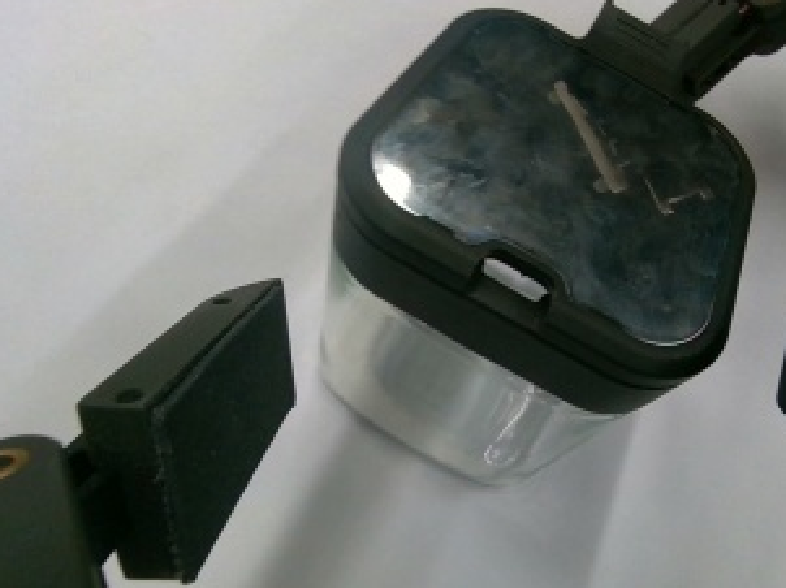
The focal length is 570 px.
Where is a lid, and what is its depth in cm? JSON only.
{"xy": [537, 180], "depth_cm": 10.1}
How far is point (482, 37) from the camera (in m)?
0.119
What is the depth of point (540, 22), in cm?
12.8
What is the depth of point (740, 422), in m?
0.192
